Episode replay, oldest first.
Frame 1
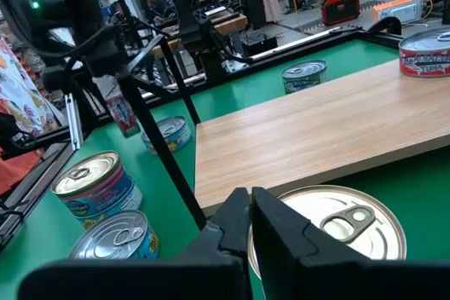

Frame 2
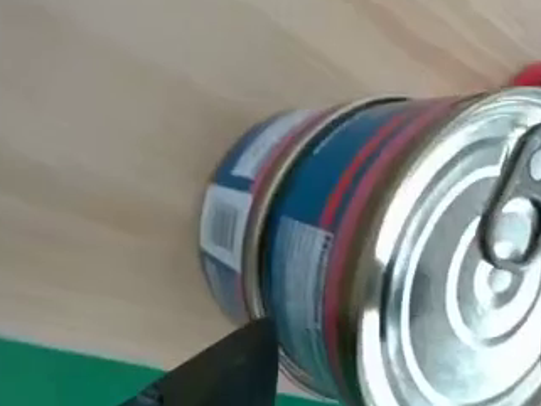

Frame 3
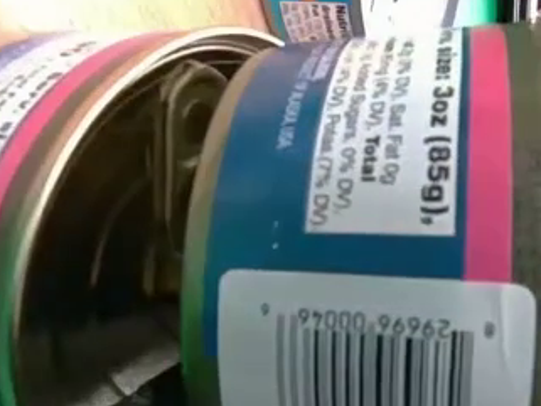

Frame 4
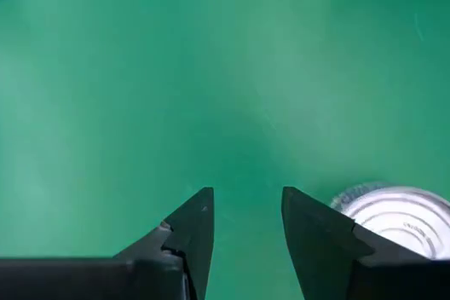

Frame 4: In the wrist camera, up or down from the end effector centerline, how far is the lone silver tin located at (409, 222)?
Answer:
Down by 4.2 centimetres.
